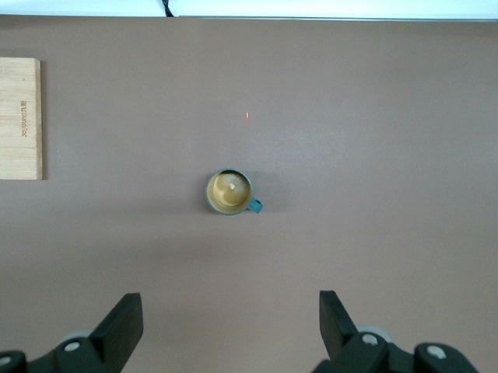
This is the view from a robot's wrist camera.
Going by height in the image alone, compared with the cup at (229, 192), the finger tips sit lower.
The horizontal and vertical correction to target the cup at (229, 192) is 2.6 cm to the left and 0.1 cm up.
